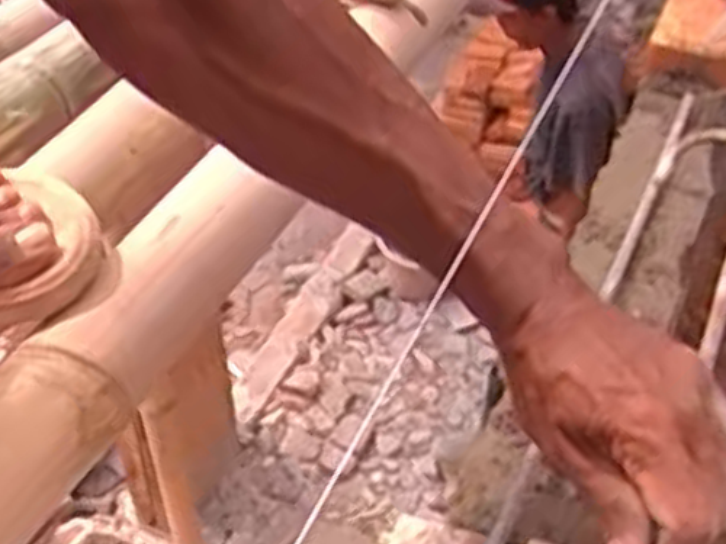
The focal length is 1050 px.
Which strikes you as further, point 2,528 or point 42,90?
point 42,90

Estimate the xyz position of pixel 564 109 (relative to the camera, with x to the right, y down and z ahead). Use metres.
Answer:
(0.453, -0.367, 2.327)

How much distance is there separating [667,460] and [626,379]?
40 millimetres

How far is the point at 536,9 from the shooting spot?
2482 mm

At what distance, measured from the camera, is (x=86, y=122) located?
65.9cm

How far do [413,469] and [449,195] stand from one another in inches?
99.71

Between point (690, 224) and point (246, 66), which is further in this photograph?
point (690, 224)

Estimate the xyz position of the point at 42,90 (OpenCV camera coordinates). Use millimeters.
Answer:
(-204, -116, 699)

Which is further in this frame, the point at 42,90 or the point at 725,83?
the point at 725,83

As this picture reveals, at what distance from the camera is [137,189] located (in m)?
0.652

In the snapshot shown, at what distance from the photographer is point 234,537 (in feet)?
8.775

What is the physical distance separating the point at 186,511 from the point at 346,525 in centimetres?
61.0

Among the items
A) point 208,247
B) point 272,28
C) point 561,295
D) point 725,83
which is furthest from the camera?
point 725,83

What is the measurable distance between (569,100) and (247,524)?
4.348ft

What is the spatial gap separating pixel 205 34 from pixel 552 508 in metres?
0.303

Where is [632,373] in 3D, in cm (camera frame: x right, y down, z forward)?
(11.5, 4.3, 43.6)

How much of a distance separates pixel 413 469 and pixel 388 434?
4.78 inches

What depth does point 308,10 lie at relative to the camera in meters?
0.427

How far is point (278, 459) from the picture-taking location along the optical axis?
2928mm

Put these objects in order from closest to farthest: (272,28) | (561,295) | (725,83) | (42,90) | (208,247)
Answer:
(272,28), (561,295), (208,247), (42,90), (725,83)

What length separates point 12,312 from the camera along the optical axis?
1.687 feet

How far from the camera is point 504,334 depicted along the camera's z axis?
0.465 metres

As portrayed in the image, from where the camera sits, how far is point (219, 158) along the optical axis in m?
0.568
